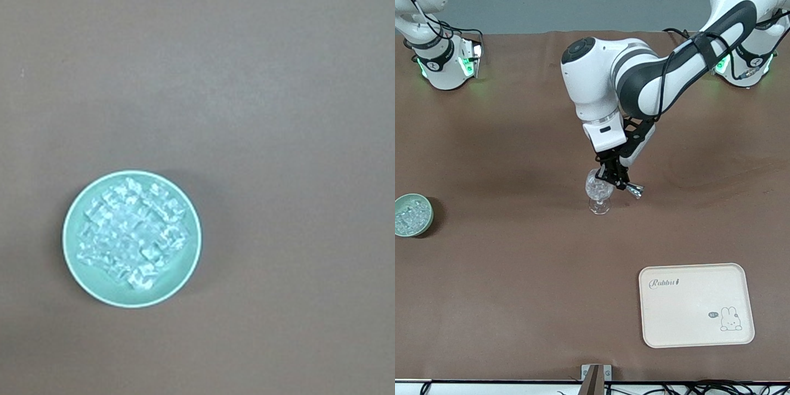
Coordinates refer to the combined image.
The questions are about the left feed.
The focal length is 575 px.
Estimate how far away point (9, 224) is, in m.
0.609
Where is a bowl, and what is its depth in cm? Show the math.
Pixel: (133, 242)
Opposite edges: (62, 238), (202, 238)
Size in pixels = 202 - 62 = 140 px
Real size ≈ 13.6 cm
Distance = focal length · real size / size in pixels = 575 · 13.6 / 140 = 55.9 cm
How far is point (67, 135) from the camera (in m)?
0.597
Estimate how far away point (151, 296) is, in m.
0.574
